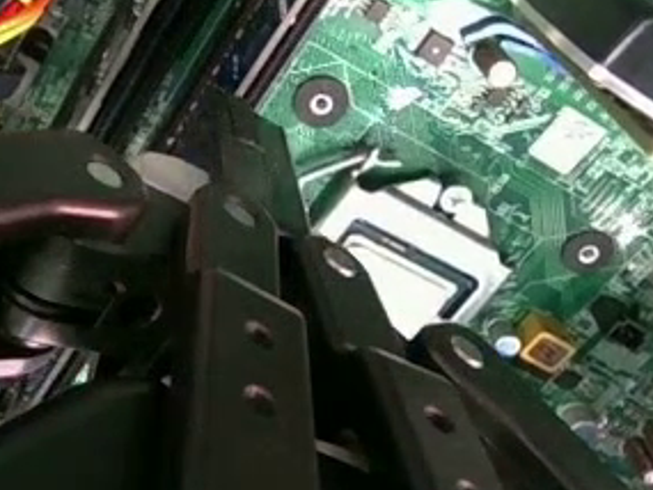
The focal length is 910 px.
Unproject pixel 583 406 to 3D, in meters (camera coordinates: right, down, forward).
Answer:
(0.065, 0.042, 0.251)

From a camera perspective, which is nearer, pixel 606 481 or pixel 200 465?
pixel 200 465

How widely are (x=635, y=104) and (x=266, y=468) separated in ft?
0.256

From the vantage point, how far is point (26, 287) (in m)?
0.108

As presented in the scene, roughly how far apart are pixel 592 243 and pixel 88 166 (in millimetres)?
144

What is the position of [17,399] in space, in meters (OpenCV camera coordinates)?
(-0.079, 0.040, 0.225)

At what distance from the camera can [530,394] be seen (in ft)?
0.425

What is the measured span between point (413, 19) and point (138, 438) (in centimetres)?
12.9

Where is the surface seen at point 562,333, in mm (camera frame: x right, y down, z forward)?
(56, 21, 233)

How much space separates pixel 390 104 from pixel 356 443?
11.1cm

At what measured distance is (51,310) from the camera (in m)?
0.110

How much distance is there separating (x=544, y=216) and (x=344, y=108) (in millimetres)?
55

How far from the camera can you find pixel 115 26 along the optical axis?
0.580 feet

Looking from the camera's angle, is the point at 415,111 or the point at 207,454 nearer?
the point at 207,454

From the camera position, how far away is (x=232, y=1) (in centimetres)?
17.9

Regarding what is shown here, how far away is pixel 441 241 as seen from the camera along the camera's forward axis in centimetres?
21.4

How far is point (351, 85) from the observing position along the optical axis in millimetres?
196

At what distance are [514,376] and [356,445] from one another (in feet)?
0.126

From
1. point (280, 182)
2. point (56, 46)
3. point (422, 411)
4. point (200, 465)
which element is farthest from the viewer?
point (56, 46)

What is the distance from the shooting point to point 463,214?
21.3cm

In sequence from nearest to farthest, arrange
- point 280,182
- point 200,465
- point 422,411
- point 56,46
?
1. point 200,465
2. point 422,411
3. point 280,182
4. point 56,46

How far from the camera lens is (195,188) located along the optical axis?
0.137m

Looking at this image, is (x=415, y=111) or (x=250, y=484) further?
(x=415, y=111)
